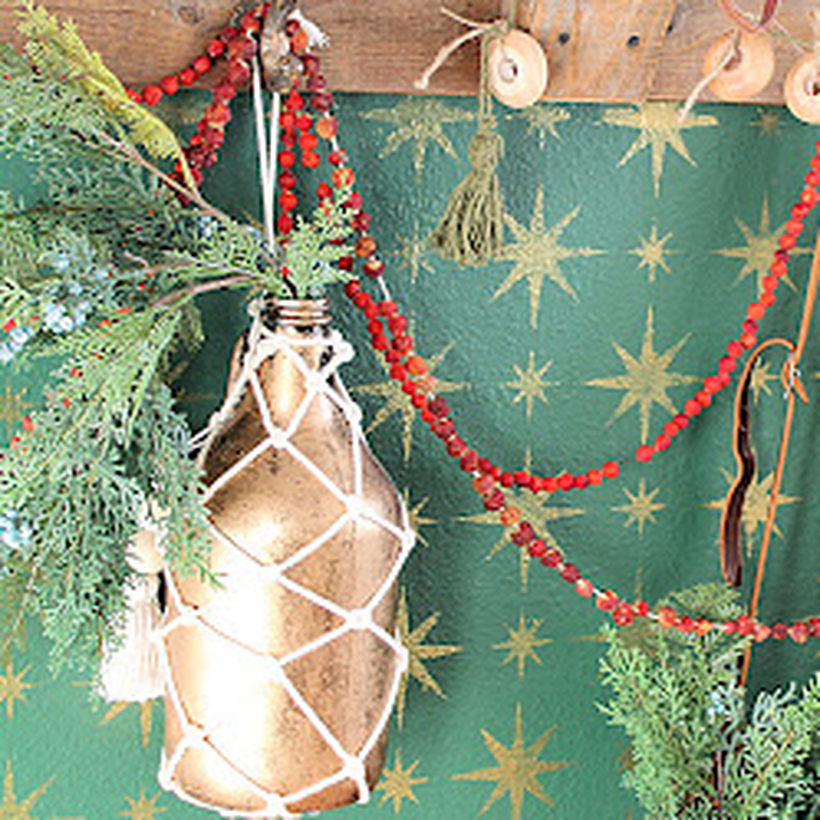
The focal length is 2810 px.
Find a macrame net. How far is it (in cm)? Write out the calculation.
Position in the image: (298, 587)
Edge pixels: (265, 818), (304, 344)
Size in pixels = √((304 − 265)² + (818 − 344)²) = 476 px
True size ≈ 25.9 cm
Distance from the camera = focal length × true size / size in pixels = 2810 × 25.9 / 476 = 152.9 cm
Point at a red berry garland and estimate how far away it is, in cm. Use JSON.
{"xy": [489, 479], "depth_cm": 166.3}
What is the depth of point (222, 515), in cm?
150.6
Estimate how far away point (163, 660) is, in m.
1.544
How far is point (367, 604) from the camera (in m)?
1.531
